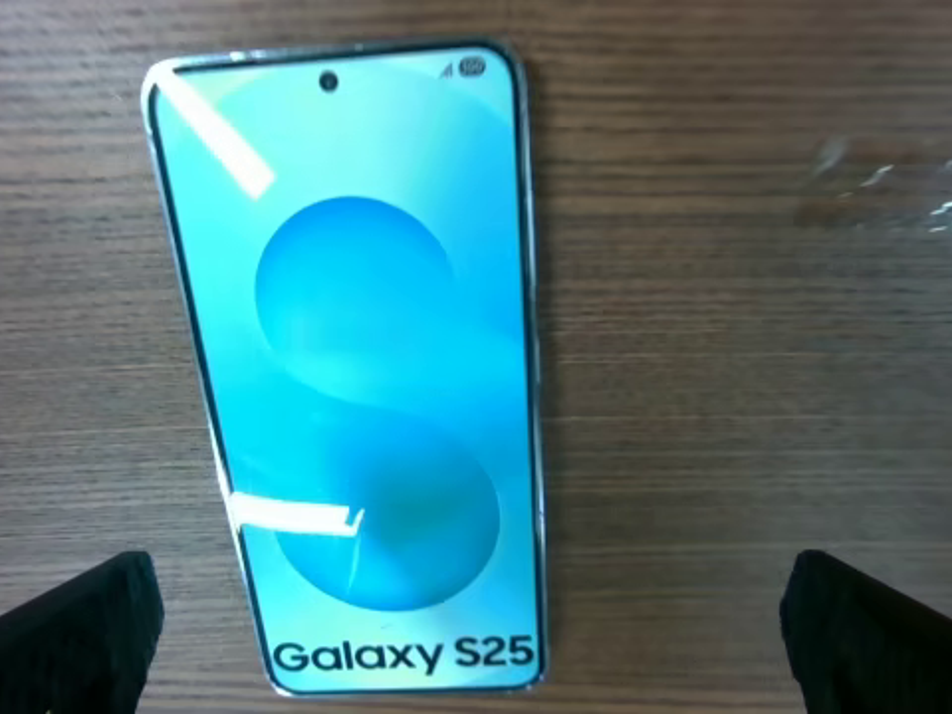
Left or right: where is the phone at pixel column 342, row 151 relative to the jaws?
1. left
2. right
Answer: 1
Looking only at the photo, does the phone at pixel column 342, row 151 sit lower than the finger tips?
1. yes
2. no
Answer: 2
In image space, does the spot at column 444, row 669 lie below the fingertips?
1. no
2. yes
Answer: 2
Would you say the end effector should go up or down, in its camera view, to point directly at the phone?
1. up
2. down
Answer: 1
